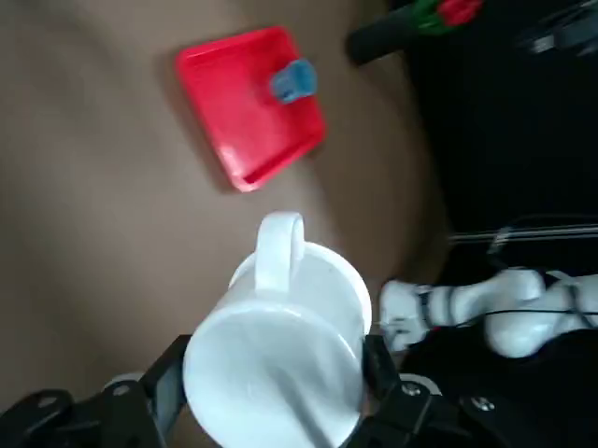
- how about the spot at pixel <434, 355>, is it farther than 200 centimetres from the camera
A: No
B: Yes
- A: No
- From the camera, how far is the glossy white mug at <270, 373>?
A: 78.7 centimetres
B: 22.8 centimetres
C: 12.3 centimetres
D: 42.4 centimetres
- C: 12.3 centimetres
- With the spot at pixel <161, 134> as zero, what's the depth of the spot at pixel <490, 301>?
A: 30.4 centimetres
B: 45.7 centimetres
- A: 30.4 centimetres
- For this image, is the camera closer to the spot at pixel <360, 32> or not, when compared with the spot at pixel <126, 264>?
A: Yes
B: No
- B: No
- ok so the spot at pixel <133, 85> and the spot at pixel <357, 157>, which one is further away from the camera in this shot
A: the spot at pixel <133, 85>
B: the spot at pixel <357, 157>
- B: the spot at pixel <357, 157>
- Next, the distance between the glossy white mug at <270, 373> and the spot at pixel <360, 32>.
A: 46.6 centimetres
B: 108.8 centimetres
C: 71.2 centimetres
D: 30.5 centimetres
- B: 108.8 centimetres
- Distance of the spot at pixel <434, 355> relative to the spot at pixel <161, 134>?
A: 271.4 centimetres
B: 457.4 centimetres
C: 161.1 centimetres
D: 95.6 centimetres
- D: 95.6 centimetres
